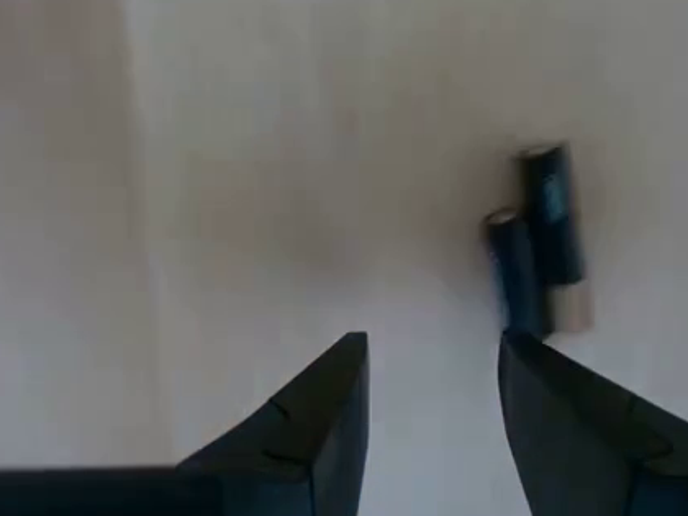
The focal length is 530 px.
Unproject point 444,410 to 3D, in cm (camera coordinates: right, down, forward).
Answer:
(2.6, 3.9, 13.3)

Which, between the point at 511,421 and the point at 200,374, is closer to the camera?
the point at 511,421

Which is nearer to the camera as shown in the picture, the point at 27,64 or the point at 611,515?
the point at 611,515

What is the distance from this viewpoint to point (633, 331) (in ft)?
0.408

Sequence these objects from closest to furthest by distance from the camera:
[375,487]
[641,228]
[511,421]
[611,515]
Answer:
[611,515], [511,421], [641,228], [375,487]

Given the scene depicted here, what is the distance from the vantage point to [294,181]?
0.382 feet

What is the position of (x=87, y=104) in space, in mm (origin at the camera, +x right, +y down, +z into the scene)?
(-52, -31, 113)

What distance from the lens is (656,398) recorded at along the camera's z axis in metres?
0.130

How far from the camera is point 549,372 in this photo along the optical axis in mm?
83

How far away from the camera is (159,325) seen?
0.128m

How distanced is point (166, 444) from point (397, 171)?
9.0 centimetres

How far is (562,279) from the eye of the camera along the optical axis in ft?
0.375

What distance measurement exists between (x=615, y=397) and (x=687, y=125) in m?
0.070

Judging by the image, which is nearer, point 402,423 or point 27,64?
point 27,64

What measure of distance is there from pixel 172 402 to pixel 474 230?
0.084 m

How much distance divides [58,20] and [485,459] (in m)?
0.139

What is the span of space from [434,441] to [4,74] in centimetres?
12.6

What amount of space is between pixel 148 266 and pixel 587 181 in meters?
0.100

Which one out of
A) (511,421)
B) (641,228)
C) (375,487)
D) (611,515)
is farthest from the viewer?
(375,487)

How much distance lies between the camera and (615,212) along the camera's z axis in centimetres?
11.6

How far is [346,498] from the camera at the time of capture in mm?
80

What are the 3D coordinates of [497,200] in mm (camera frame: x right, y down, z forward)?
(34, -13, 116)

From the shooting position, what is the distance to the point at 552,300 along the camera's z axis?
12.0 centimetres
